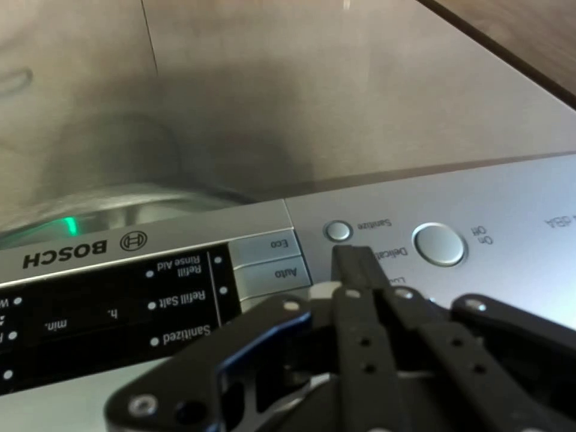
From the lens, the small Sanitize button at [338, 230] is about 0.20 m away.
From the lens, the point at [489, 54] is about 0.34 m away.
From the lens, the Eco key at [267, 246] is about 0.19 m away.
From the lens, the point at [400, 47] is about 0.36 m away.
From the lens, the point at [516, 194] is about 0.22 m away.
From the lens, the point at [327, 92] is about 0.31 m away.
